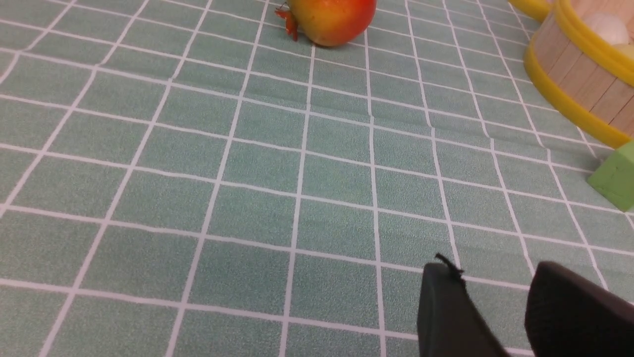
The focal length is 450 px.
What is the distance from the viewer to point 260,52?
36.8 cm

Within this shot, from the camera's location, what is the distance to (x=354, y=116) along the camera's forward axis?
13.34 inches

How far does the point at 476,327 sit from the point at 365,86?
30.2cm

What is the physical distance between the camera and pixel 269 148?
0.966 ft

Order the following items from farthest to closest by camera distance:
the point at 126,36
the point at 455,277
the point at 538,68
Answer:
the point at 538,68 → the point at 126,36 → the point at 455,277

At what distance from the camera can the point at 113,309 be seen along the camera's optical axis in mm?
204

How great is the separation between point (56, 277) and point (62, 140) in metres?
0.092

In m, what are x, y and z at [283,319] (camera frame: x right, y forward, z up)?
(-0.018, 0.219, -0.066)

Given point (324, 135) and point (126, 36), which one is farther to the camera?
point (126, 36)

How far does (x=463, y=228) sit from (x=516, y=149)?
0.109 m

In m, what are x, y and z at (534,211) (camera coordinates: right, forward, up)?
(0.149, 0.312, -0.019)

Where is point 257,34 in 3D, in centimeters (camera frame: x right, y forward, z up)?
(-5.3, 38.4, 12.8)

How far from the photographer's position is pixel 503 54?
18.31 inches

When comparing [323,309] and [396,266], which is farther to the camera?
[396,266]

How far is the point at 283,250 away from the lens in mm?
245

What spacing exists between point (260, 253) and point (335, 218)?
0.172ft

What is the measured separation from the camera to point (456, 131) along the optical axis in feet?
1.166

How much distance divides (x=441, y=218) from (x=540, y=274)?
0.591 ft

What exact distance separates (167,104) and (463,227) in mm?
211

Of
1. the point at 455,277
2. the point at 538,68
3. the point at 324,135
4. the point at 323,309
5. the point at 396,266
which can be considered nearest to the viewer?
the point at 455,277

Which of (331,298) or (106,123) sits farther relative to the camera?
(106,123)

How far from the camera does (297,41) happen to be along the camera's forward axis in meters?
0.391

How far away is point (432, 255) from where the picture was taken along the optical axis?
266mm
